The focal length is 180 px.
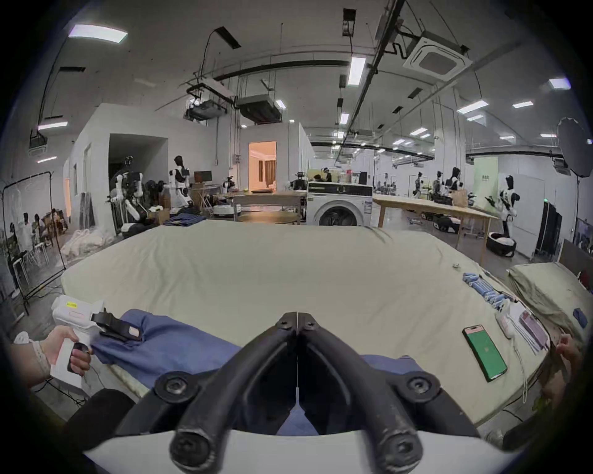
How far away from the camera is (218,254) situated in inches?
25.55

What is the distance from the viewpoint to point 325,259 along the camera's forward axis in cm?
63.8

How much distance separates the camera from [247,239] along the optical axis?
82.5 centimetres

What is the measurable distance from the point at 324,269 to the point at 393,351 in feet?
1.146

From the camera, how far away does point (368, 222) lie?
1384mm

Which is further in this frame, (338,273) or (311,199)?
(311,199)

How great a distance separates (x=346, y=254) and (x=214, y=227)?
0.791 meters

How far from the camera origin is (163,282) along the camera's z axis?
42.8 centimetres

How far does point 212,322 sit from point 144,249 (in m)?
0.638

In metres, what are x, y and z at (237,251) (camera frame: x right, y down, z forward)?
(-0.240, 0.056, 0.693)

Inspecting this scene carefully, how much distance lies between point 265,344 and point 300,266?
520mm

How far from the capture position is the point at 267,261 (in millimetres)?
617

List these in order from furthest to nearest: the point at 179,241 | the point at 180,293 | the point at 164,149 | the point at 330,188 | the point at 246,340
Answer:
the point at 164,149 > the point at 330,188 > the point at 179,241 > the point at 180,293 > the point at 246,340

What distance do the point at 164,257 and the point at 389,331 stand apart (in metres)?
0.799

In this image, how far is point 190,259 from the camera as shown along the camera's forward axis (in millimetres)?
590

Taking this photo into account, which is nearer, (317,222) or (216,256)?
(216,256)

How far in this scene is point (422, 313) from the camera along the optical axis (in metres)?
0.342

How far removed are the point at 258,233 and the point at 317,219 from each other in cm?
65.4

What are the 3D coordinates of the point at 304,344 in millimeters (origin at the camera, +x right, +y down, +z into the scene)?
(4, 54, 78)

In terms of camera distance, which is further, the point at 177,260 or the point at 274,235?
the point at 274,235

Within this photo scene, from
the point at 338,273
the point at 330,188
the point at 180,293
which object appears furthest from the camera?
the point at 330,188

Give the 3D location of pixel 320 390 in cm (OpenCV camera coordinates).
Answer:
(1.2, 7.3, 6.3)

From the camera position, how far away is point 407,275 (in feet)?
1.705
